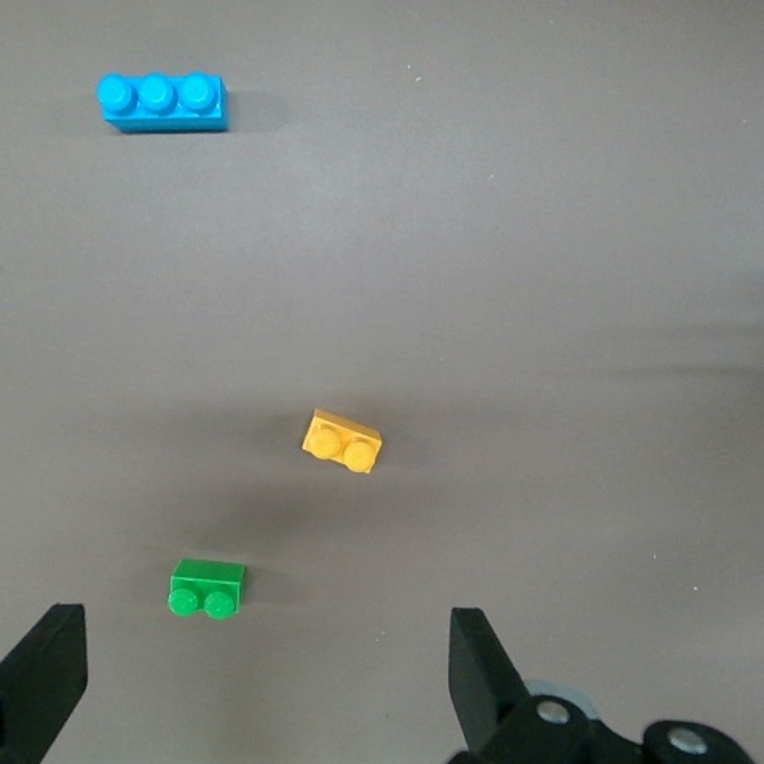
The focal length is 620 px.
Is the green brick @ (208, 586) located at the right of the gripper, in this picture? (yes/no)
No
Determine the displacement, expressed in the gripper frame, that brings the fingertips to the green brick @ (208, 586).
Left 8.0 cm, down 14.7 cm and forward 37.2 cm
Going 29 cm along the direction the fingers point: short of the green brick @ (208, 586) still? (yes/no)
Yes
